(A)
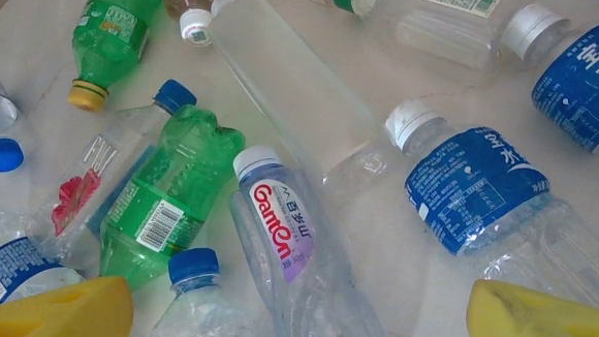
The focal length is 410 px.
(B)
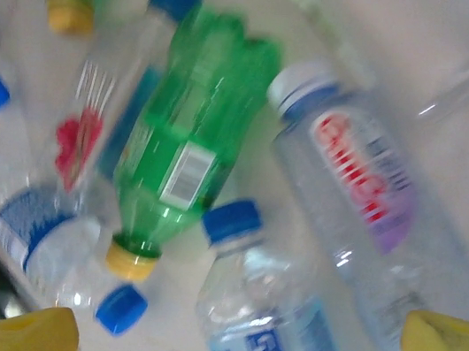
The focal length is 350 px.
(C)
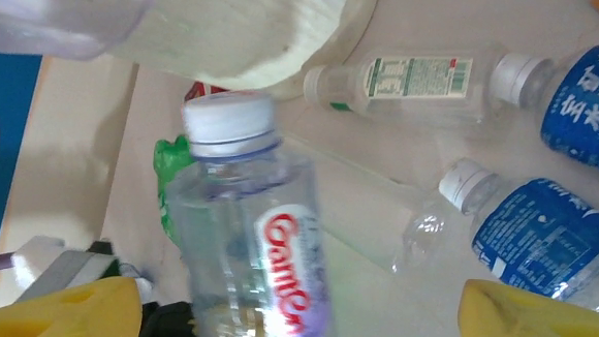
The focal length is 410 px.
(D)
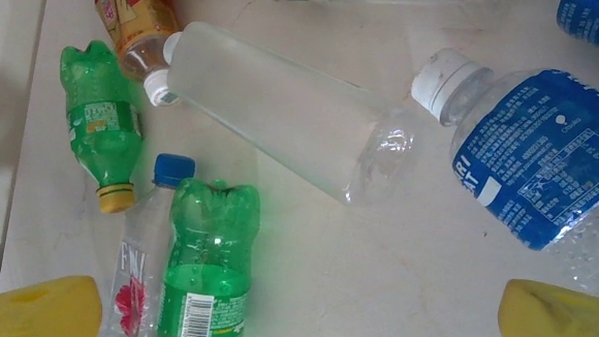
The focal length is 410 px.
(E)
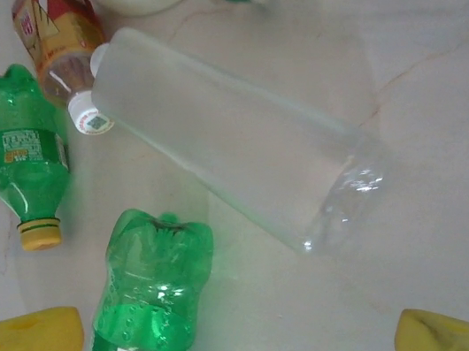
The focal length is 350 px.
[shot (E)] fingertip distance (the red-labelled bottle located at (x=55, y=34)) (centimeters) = 26
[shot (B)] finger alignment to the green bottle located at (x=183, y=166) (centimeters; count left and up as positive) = (3, 1)
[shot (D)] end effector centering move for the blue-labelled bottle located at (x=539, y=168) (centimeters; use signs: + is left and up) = (-9, 0)
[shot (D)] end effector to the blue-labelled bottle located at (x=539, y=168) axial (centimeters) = 6
